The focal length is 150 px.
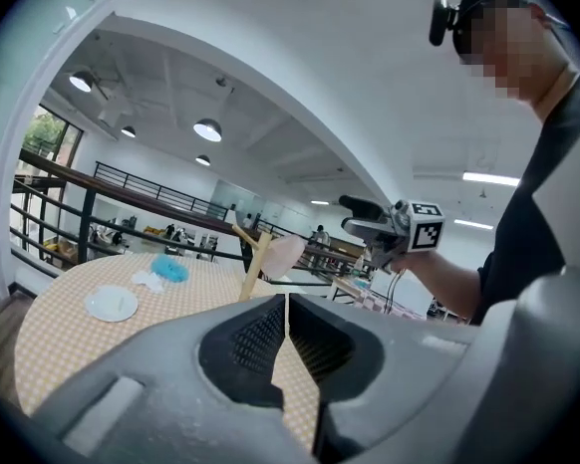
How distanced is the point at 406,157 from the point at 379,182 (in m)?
1.567

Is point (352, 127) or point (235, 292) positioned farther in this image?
point (352, 127)

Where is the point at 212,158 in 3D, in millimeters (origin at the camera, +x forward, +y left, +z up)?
(5090, 3021, 2835)

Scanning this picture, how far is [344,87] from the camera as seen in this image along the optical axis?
1.264 metres

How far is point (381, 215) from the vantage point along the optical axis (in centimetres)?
28.4

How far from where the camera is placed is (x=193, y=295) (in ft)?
1.621

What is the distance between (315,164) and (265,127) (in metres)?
2.178

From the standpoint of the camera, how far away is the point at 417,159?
2.646 meters

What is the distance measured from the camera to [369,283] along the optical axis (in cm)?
180.1

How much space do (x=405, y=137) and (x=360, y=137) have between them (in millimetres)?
1736

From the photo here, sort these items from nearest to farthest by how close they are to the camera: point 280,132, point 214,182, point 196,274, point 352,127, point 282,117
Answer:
point 196,274 < point 352,127 < point 282,117 < point 280,132 < point 214,182

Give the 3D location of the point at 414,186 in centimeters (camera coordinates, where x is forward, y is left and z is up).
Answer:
(331.6, -337.8, 117.6)

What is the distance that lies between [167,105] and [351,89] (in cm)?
508.1

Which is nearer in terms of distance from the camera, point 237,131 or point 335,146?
point 335,146

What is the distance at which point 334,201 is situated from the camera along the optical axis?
6099 mm

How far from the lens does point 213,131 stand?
198.9 cm

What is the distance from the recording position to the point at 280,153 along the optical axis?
504.5 centimetres

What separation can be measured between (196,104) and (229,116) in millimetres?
1018

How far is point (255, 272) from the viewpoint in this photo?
11.41 inches

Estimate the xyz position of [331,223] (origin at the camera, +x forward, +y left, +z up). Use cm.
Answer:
(655.2, -183.5, 36.6)

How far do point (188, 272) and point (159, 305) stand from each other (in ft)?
0.923

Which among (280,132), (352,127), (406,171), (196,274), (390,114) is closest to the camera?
(196,274)

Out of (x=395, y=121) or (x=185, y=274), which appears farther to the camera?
(x=395, y=121)
